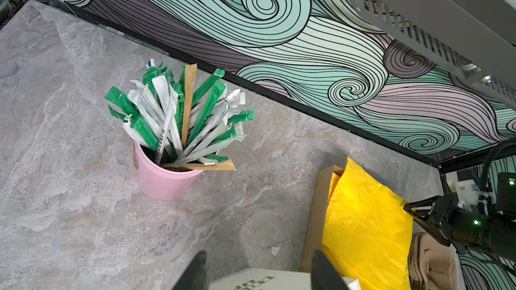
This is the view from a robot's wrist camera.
Q1. Is the pink cup located at 165,184 to your left, gripper-wise? Yes or no?
A1. Yes.

Q2. Ignoring left-right and up-down, how far ahead of the fingers along the tool axis is the pink cup located at 165,184 (cm)?
A2. Approximately 19.9 cm.

